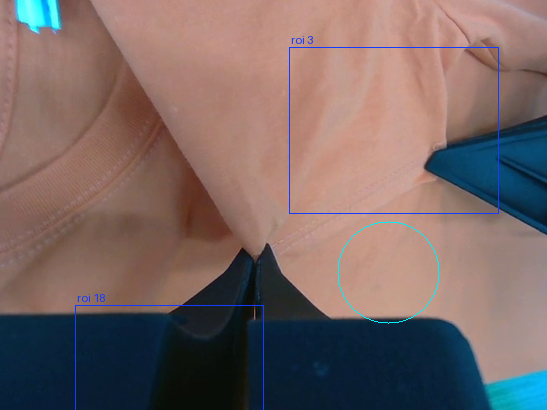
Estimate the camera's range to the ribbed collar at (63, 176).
I'd say 139 millimeters.

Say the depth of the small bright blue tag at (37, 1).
Roughly 116 millimeters.

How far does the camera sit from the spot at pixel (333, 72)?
I'd estimate 166 millimeters.

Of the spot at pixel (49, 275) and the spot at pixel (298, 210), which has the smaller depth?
Pretty sure it's the spot at pixel (49, 275).

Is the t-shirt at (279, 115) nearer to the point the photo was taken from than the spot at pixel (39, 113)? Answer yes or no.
no

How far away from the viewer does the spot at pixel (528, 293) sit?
Roughly 319 millimeters from the viewpoint.

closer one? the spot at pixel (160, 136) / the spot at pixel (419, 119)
The spot at pixel (160, 136) is nearer the lens.

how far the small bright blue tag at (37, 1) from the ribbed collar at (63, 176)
That's roughly 59 millimeters.

